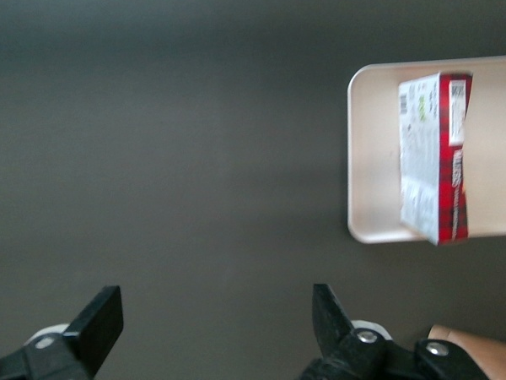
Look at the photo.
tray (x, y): (370, 152)
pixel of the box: (435, 157)
